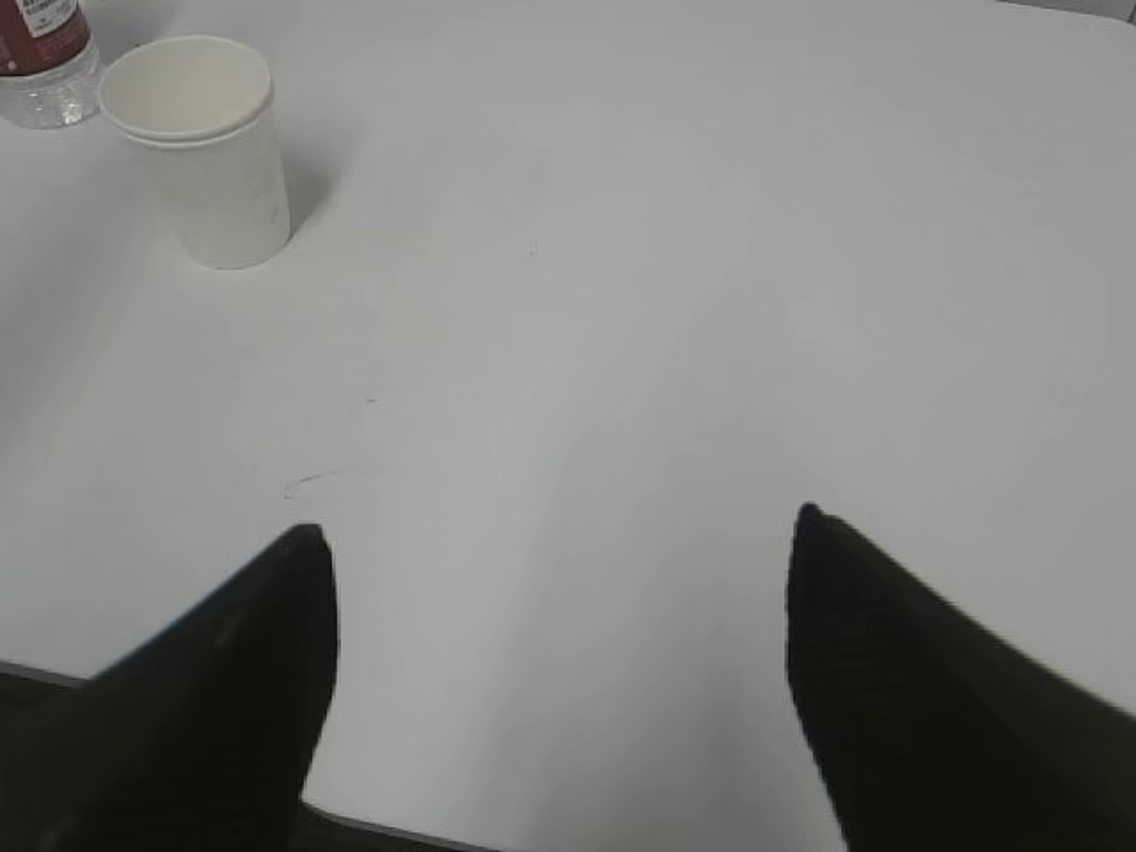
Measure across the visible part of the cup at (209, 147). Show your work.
True span ≈ 5.9 cm
Opposite edges: (154, 181), (270, 112)
Span in pixels = √((270 − 154)² + (181 − 112)²) = 135 px
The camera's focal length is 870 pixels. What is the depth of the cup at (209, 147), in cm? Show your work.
Depth = focal length × true span ÷ span in pixels = 870 × 5.9 ÷ 135 = 38.0 cm
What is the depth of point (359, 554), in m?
0.36
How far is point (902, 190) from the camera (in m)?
0.51
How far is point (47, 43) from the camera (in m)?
0.46
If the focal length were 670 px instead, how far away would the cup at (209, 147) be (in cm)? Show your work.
Depth = focal length × true span ÷ span in pixels = 670 × 5.9 ÷ 135 = 29.3 cm
